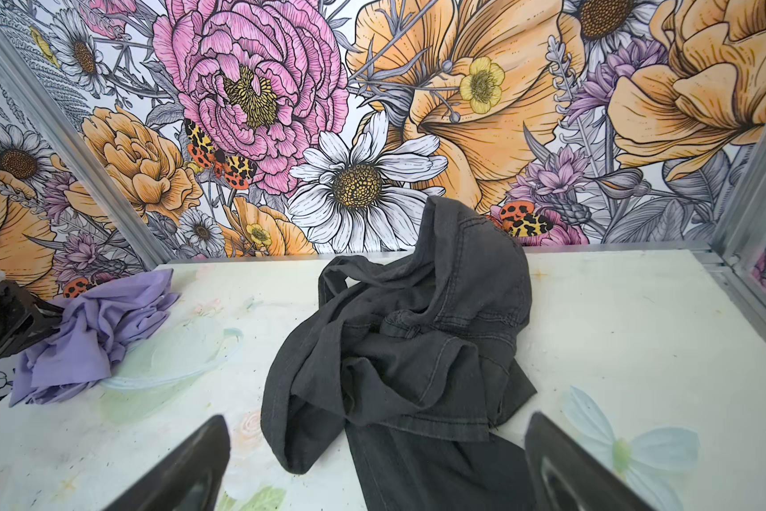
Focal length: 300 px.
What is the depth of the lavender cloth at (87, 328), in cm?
50.6
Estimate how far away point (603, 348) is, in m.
0.352
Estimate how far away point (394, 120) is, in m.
0.476
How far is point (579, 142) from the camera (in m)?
0.428
